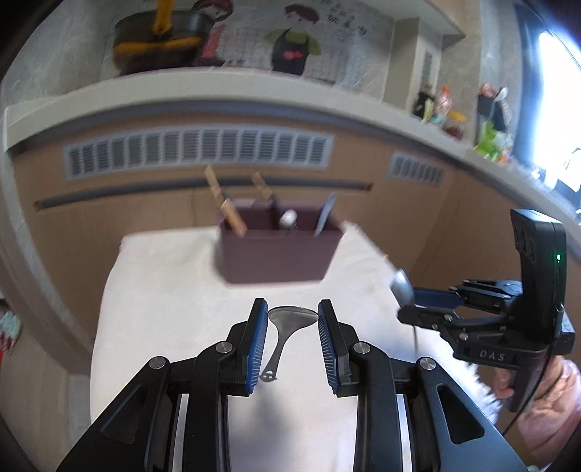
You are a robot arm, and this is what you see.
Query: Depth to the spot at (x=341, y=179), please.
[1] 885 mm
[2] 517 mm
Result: [2]
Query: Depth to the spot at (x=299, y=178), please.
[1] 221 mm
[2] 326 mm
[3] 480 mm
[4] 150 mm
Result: [3]
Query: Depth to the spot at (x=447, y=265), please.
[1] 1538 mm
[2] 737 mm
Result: [2]
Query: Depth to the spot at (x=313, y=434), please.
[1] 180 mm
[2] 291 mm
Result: [1]
